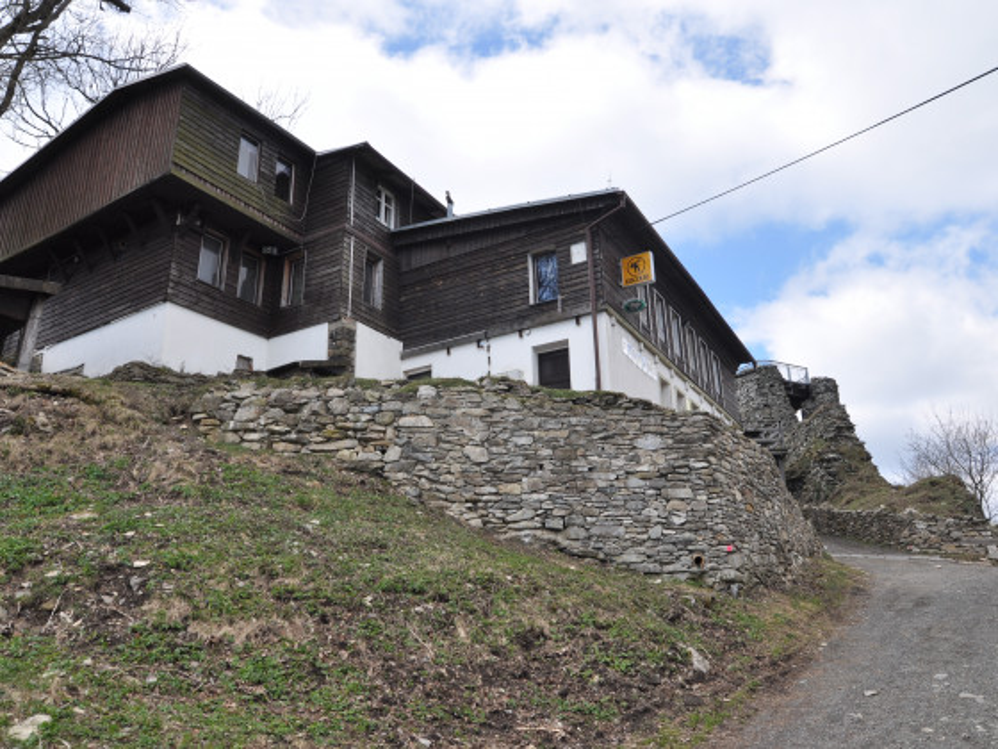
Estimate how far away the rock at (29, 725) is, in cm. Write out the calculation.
Opposite edges: (10, 738), (51, 717)
Actual size ≈ 28.5 cm
Apparent size = √((51 − 10)² + (738 − 717)²) = 46 px
Focal length ≈ 700 px
Depth = focal length × actual size / apparent size = 700 × 28.5 / 46 = 433.7 cm
